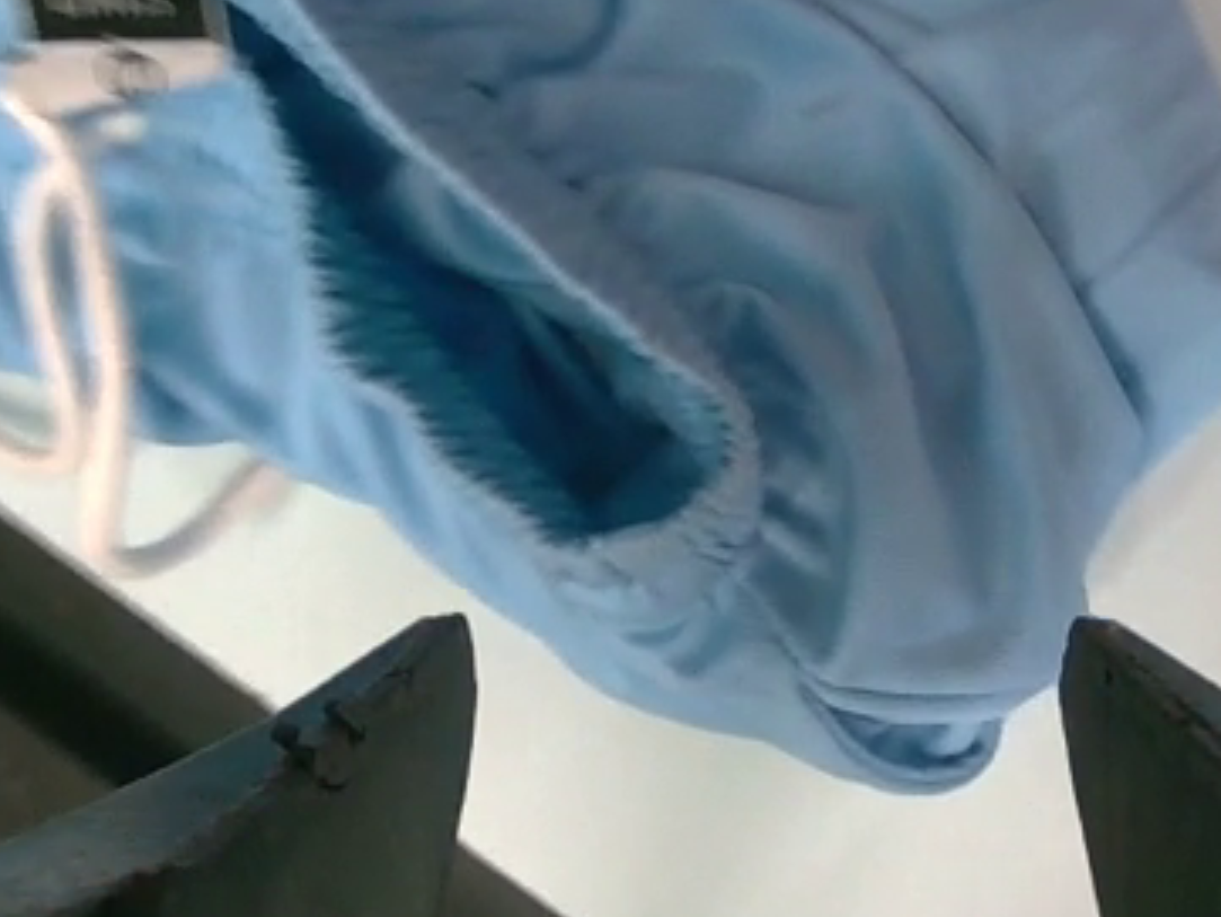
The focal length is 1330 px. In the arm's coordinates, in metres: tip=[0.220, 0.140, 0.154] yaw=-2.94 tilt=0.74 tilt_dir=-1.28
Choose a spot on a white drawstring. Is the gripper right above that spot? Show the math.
White drawstring: at (93, 428)
Spot straight below the gripper: (816, 501)
Error right in the image ≈ -0.161 m
Error up in the image ≈ 0.010 m
Image right, in the arm's axes = (cos(yaw), sin(yaw)) = (cos(-2.94), sin(-2.94)) = (-0.980, -0.200)
Image up, in the arm's axes = (-sin(yaw), cos(yaw)) = (0.200, -0.980)
Move = error right × image right + error up × image up = -0.161 × (-0.980, -0.200) + 0.010 × (0.200, -0.980) = (0.160, 0.022) m
Target = tip + move = (0.220, 0.140) + (0.160, 0.022) = (0.380, 0.162) m
Distance to move = √(0.160² + 0.022²) = 0.162 m
Lined up (within 0.02 m)? 0.162 ≥ 0.02, so no
